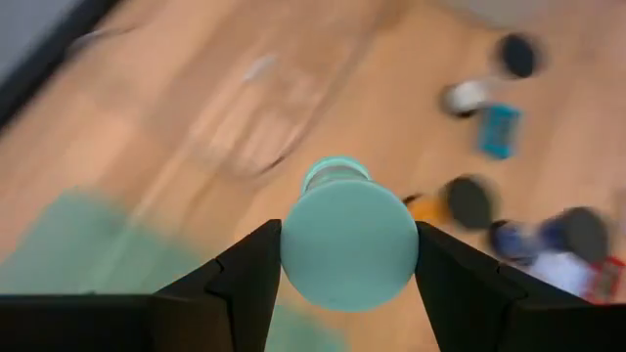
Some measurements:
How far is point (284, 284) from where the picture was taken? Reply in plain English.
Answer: Measured from the camera, point (284, 284) is 30.6 centimetres away.
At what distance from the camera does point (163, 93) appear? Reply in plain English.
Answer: Point (163, 93) lies at roughly 33.4 centimetres from the camera.
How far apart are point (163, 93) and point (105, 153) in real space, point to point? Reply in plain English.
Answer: A straight line from point (163, 93) to point (105, 153) would be 8.4 centimetres long.
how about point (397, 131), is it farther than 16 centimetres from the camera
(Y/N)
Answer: Y
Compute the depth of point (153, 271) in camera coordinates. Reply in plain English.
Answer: Point (153, 271) is at a depth of 29.2 centimetres.
